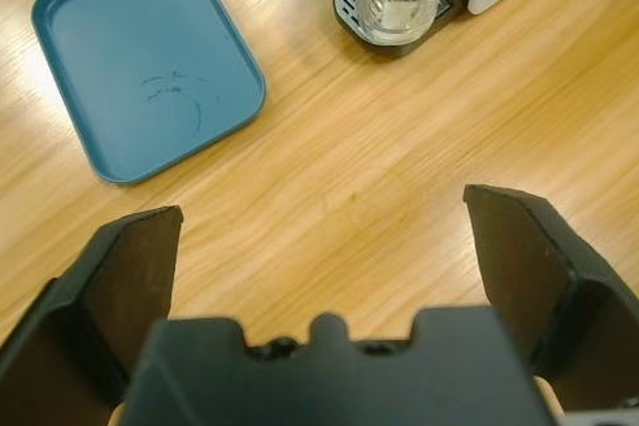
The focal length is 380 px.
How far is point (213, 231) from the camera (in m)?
0.33
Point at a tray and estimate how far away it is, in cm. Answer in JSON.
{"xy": [157, 77], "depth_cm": 35.9}
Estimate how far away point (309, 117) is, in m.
0.34
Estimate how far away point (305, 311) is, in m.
0.31
